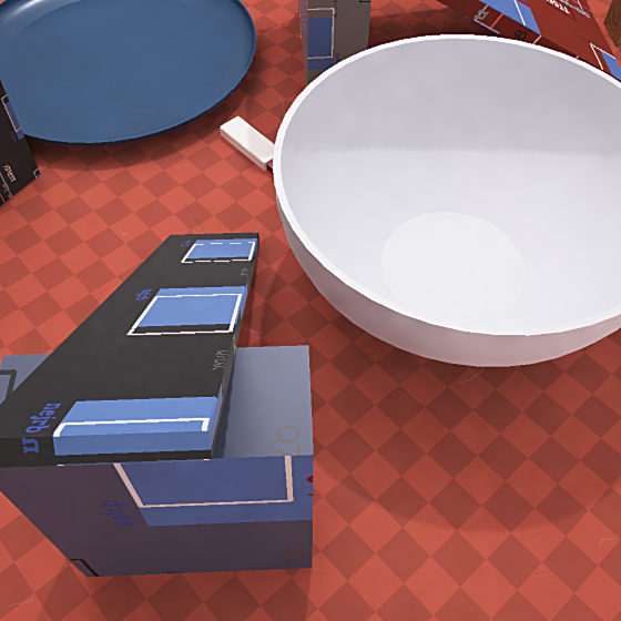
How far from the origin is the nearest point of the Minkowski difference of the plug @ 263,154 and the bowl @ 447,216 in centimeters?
4.1
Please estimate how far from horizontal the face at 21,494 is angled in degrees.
90
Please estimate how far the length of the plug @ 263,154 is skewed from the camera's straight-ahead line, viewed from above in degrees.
42
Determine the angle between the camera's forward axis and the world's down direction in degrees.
35
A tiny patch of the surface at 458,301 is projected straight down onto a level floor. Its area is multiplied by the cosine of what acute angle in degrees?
0
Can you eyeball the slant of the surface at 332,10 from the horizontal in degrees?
90
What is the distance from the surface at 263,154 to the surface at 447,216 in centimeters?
11.0
